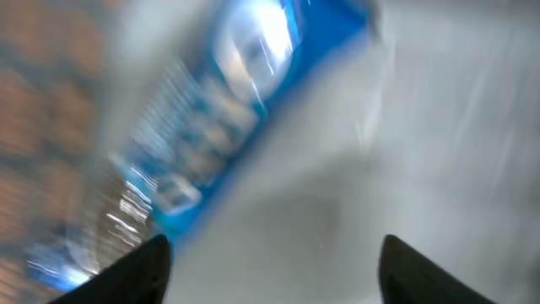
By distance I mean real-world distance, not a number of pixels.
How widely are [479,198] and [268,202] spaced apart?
10.1 centimetres

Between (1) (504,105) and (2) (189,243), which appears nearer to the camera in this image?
(1) (504,105)

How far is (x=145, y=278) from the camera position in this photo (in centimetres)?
7.7

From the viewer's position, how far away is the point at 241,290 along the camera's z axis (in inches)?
6.03

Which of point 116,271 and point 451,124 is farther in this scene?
point 451,124

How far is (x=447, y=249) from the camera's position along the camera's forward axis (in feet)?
0.436

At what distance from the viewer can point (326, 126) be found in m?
0.135

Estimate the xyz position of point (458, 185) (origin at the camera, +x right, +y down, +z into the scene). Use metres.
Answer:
(0.089, 0.015, 0.129)

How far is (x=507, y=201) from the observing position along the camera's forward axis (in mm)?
127

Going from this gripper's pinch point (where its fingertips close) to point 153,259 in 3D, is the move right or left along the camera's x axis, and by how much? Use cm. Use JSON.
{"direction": "left", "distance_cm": 3.4}

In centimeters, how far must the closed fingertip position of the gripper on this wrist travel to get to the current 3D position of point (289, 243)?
5.4

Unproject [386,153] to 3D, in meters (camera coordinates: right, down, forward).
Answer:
(0.055, 0.000, 0.132)

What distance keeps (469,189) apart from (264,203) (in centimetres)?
9.9

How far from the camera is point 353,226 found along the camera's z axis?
0.458 feet

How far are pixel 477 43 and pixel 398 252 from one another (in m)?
0.103

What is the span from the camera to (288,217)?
0.144m

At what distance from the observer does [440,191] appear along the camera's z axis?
13.0cm

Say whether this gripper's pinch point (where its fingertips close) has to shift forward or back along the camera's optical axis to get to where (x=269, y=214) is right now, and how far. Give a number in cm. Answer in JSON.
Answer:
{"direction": "forward", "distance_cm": 5.0}

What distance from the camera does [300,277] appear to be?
147 mm

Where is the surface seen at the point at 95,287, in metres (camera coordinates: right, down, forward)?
(-0.039, 0.030, 0.060)

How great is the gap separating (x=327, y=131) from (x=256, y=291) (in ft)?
0.317

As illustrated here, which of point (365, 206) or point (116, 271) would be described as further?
point (365, 206)

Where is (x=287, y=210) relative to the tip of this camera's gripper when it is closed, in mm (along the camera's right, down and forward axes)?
(9, -4, 48)

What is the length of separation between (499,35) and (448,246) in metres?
0.099
